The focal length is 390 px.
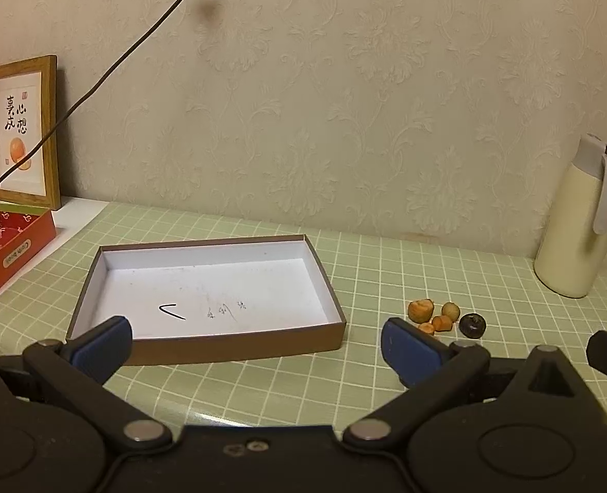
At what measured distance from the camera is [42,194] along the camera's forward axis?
0.720 meters

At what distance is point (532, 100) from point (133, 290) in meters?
0.736

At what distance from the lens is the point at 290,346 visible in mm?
445

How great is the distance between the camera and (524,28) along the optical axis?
0.500 meters

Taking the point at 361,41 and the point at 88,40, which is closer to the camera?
the point at 361,41

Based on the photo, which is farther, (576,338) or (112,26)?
(112,26)

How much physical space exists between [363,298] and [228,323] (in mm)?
199

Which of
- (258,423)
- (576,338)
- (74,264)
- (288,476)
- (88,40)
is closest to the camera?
(288,476)

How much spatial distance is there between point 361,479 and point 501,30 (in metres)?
0.691

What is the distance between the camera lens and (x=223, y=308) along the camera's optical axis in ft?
1.690

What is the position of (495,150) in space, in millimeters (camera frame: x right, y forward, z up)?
(350, 619, 167)

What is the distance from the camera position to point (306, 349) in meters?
0.454

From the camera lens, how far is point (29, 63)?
610 millimetres

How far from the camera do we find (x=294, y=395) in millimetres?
404

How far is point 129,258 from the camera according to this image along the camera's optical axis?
56.4cm

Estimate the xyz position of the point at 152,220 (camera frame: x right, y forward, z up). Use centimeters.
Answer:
(-29.2, 70.6, 4.8)

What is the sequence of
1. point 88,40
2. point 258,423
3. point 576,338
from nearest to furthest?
point 258,423 → point 576,338 → point 88,40

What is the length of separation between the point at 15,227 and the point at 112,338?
0.740 meters

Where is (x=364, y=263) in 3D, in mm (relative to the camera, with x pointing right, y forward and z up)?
(103, 641, -28)

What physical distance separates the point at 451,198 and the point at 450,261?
0.116 meters

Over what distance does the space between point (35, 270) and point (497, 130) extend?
33.06 inches

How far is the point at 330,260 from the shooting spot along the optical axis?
2.106ft

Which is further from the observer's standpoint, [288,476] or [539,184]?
[539,184]
